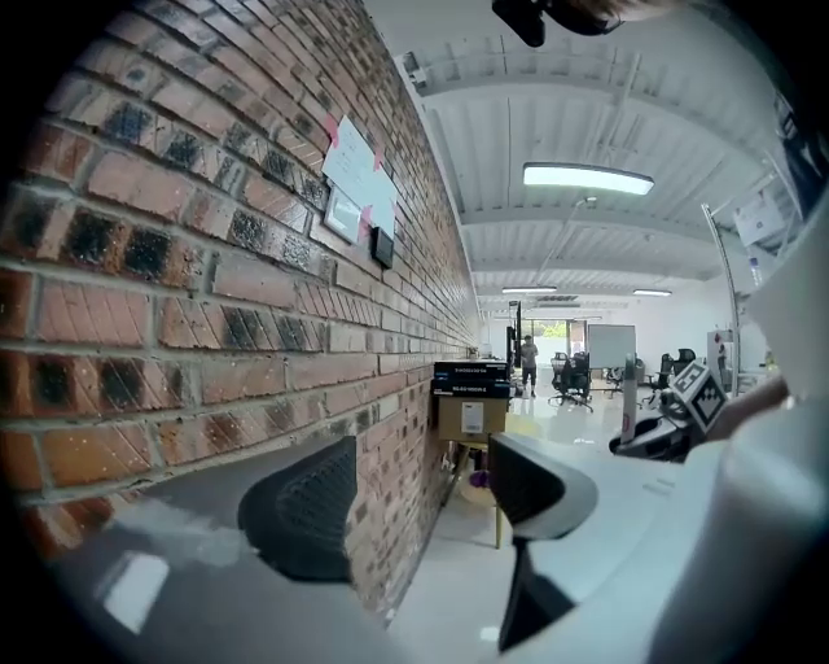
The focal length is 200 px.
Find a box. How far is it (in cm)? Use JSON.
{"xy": [464, 420], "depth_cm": 86.7}
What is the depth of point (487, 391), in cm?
84.0
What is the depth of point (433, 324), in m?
0.953
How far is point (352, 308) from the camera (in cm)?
38.5
